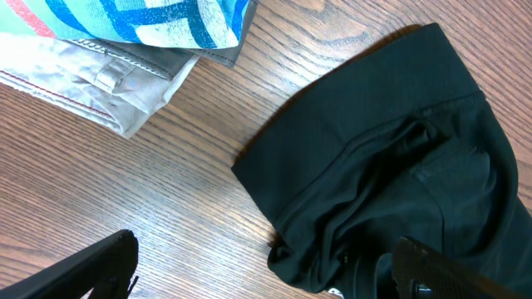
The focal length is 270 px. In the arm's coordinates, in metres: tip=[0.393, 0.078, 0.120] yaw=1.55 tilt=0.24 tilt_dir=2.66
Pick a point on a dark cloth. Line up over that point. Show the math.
Dark cloth: pixel (379, 164)
Spot straight below the gripper: (249, 157)
Gap right in the image ≈ 0.102 m
Gap up in the image ≈ -0.006 m
Image right, in the arm's axes = (cos(yaw), sin(yaw)) = (cos(1.55), sin(1.55)) = (0.021, 1.000)
Image up, in the arm's axes = (-sin(yaw), cos(yaw)) = (-1.000, 0.021)
Move = gap right × image right + gap up × image up = 0.102 × (0.021, 1.000) + (-0.006) × (-1.000, 0.021) = (0.008, 0.102) m
Goal = tip + move = (0.393, 0.078) + (0.008, 0.102) = (0.401, 0.180) m
Length of the move = √(0.008² + 0.102²) = 0.102 m
Lined up to begin with (within 0.02 m)? 0.102 ≥ 0.02, so no
